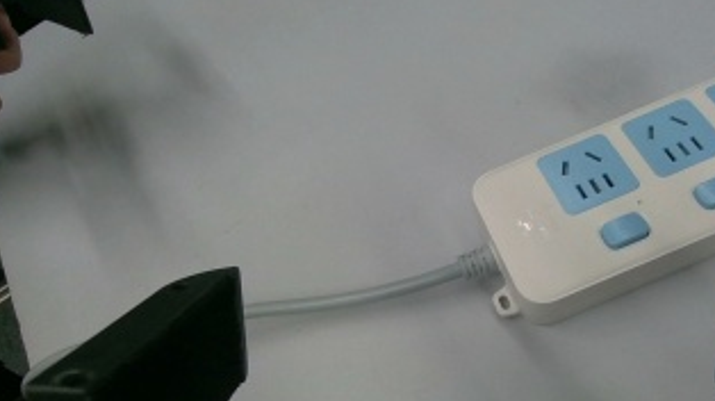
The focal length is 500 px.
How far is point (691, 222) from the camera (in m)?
0.20
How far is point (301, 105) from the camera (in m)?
0.32
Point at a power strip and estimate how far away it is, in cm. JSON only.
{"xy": [686, 178], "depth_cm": 20.7}
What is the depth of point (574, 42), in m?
0.29
